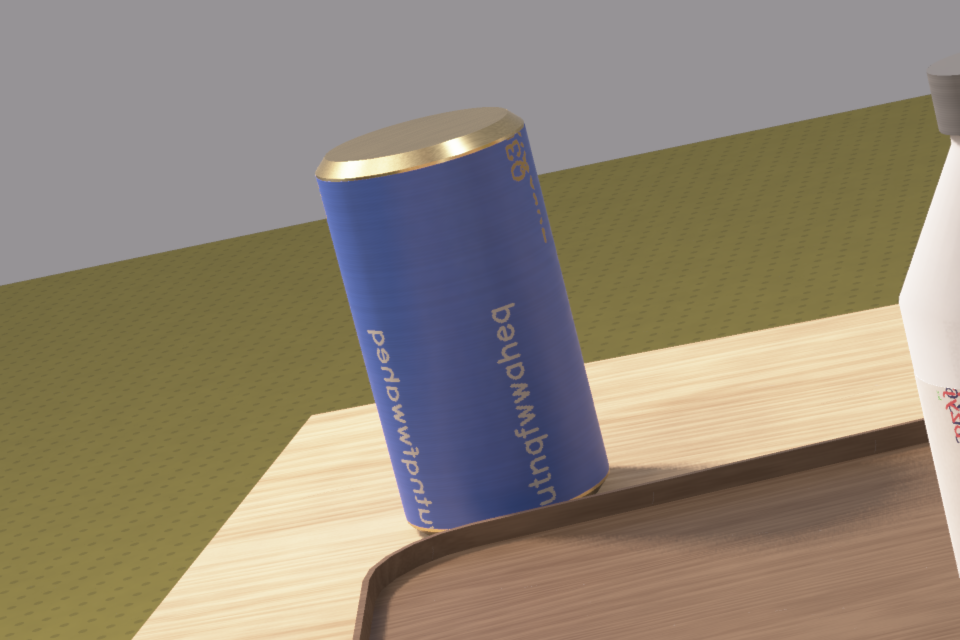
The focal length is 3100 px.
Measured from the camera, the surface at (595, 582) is 87 centimeters away.
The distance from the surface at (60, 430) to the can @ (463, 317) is 370 centimeters.
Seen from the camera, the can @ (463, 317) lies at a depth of 93 centimeters.
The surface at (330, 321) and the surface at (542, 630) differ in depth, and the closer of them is the surface at (542, 630).
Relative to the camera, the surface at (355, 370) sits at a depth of 448 centimeters.
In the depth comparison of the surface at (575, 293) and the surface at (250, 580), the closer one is the surface at (250, 580).
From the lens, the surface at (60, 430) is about 457 centimeters away.
